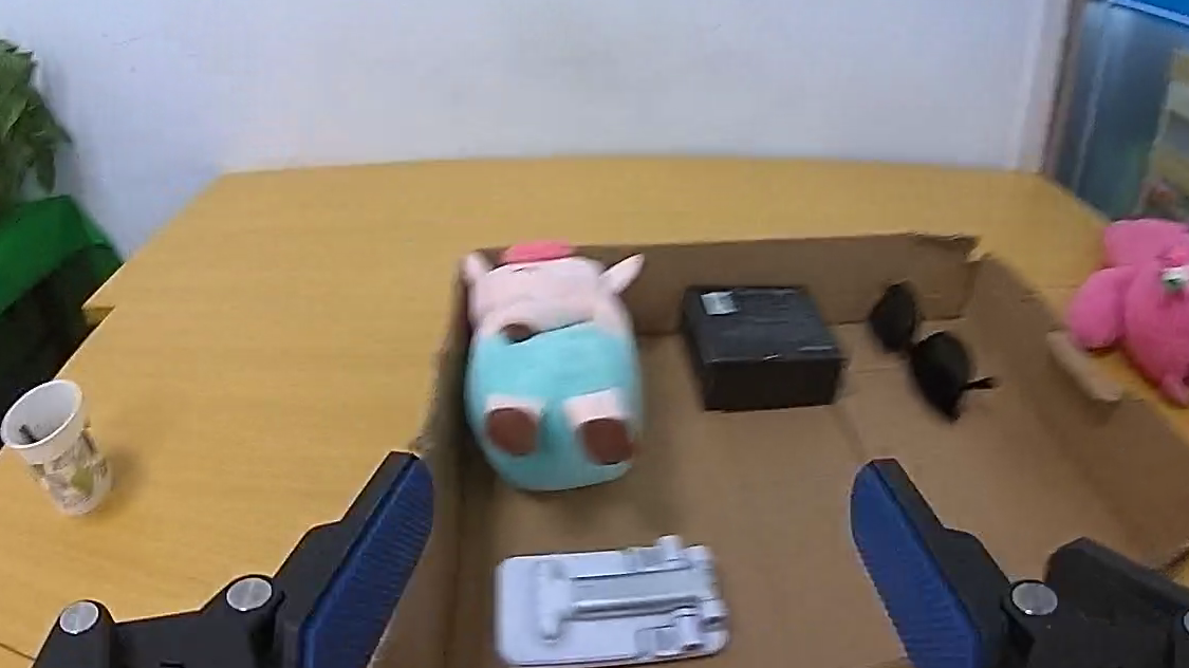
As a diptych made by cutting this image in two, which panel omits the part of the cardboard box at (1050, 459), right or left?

Left

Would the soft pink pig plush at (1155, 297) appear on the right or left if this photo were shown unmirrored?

Right

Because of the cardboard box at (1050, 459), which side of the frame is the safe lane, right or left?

Left

